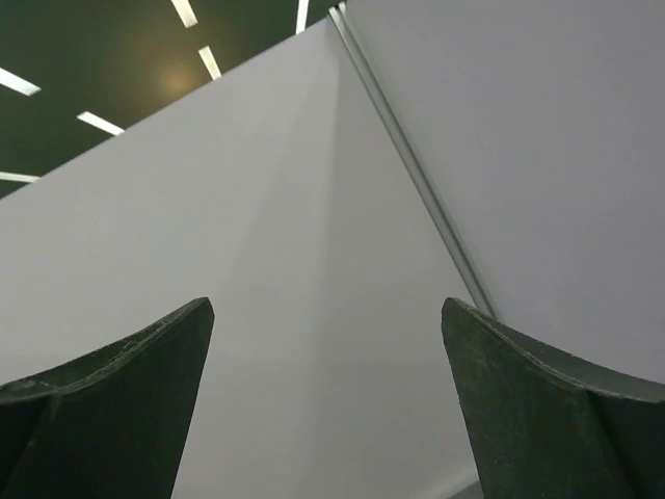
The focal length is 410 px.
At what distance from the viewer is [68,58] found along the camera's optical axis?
1958 mm

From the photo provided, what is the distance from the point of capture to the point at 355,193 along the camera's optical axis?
0.795m

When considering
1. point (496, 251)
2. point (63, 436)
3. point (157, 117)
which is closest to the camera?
point (63, 436)

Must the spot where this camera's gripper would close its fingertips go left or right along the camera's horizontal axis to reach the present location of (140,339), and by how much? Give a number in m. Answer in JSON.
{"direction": "left", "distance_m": 0.047}

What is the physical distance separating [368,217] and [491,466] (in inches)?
27.85

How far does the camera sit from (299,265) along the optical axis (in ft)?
2.625

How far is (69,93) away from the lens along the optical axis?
6.970 ft

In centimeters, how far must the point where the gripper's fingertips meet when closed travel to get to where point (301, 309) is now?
66.8

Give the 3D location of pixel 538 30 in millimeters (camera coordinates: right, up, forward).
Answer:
(218, 230, 422)

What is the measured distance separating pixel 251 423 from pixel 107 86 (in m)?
2.132

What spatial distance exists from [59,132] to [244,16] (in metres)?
1.256

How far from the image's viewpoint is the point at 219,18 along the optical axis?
2090 mm

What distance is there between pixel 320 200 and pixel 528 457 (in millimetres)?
722

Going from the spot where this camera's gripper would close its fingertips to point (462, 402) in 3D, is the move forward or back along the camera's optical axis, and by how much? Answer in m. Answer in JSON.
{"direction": "back", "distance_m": 0.025}

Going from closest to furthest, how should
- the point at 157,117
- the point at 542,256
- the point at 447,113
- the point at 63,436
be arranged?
the point at 63,436 < the point at 542,256 < the point at 447,113 < the point at 157,117

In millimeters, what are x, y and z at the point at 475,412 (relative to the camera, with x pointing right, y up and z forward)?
(42, -47, 116)

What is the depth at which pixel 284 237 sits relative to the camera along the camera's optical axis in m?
0.793

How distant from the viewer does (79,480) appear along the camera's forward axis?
7.2cm

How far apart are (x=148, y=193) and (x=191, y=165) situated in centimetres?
9.8

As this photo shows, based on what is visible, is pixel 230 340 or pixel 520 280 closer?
pixel 520 280

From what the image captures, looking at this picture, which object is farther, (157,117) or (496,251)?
(157,117)

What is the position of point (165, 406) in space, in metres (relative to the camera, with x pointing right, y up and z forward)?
(-0.044, -0.042, 0.108)

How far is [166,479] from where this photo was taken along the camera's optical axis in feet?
0.358

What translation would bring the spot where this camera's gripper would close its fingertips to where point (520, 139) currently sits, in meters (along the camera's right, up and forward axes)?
(0.245, 0.163, 0.369)

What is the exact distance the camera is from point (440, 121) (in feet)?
2.186

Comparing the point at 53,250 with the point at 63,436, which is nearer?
the point at 63,436

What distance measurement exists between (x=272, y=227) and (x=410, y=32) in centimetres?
41.0
